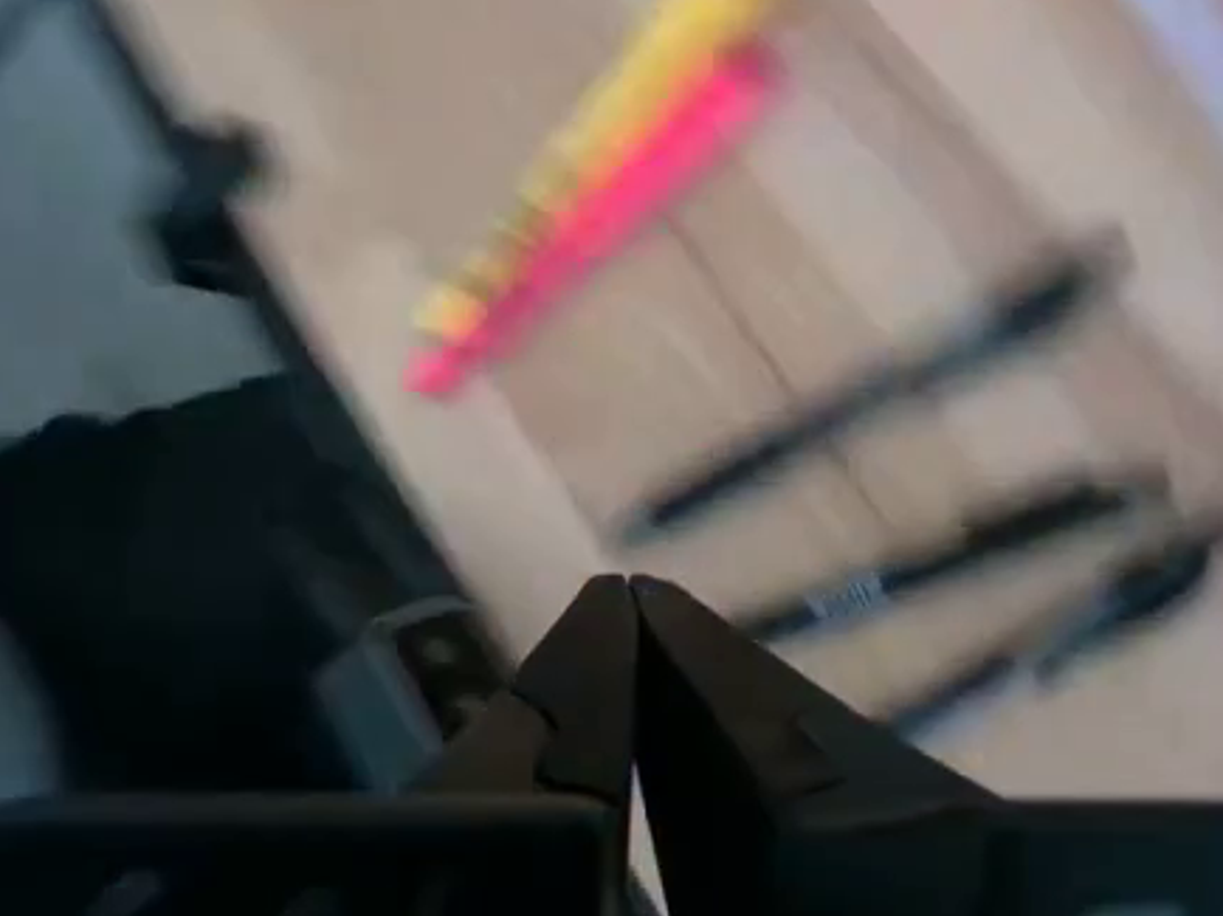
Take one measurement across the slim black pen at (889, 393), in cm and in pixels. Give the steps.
Actual size ~ 12.6 cm
Opposite edges: (650, 537), (1115, 259)
Size in pixels = sqrt((1115 - 650)**2 + (537 - 259)**2) = 542 px
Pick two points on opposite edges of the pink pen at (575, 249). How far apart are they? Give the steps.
Actual size ~ 13.2 cm
Opposite edges: (431, 393), (773, 54)
Size in pixels = sqrt((773 - 431)**2 + (393 - 54)**2) = 482 px
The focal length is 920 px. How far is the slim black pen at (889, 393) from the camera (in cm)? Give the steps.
Distance from the camera = focal length * actual size / size in pixels = 920 * 12.6 / 542 = 21.4 cm
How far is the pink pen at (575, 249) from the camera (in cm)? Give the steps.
Distance from the camera = focal length * actual size / size in pixels = 920 * 13.2 / 482 = 25.2 cm
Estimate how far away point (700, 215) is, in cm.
24.2
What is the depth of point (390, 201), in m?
0.283
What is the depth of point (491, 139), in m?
0.268
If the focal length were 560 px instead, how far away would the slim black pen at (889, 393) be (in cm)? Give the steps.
Distance from the camera = focal length * actual size / size in pixels = 560 * 12.6 / 542 = 13.0 cm
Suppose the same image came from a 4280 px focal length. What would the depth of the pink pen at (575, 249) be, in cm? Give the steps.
Distance from the camera = focal length * actual size / size in pixels = 4280 * 13.2 / 482 = 117.2 cm
